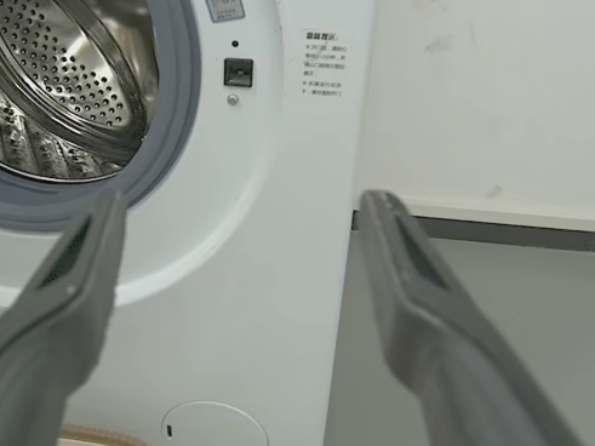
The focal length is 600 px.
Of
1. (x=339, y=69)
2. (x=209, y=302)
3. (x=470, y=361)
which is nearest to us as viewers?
(x=470, y=361)

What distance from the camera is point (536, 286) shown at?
3.529 feet

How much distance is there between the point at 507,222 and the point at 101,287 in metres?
1.137

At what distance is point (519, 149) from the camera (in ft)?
3.562

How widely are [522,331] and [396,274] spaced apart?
94.6 cm

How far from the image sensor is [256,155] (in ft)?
1.593

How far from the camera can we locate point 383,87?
1028mm

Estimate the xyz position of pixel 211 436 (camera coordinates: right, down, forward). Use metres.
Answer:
(-0.093, 0.224, 0.643)

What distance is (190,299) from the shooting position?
549mm

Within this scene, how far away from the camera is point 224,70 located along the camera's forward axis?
45.3 centimetres

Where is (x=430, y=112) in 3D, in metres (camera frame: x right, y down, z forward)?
(0.226, -0.194, 1.057)

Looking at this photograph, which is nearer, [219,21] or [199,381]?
[219,21]

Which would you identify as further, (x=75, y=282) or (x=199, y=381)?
(x=199, y=381)

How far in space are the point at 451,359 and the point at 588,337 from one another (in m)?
0.999

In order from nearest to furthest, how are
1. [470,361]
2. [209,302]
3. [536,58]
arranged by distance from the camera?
[470,361]
[209,302]
[536,58]

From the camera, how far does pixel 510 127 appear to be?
1.065 meters

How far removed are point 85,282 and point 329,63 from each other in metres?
0.365

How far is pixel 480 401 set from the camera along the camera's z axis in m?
0.075

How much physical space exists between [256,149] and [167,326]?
20.0 cm

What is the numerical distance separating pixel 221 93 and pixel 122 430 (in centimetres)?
39.5

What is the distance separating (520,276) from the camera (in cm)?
109.8

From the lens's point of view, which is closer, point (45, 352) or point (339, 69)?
point (45, 352)

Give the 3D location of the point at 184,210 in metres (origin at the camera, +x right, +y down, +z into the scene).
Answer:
(-0.100, -0.012, 0.522)
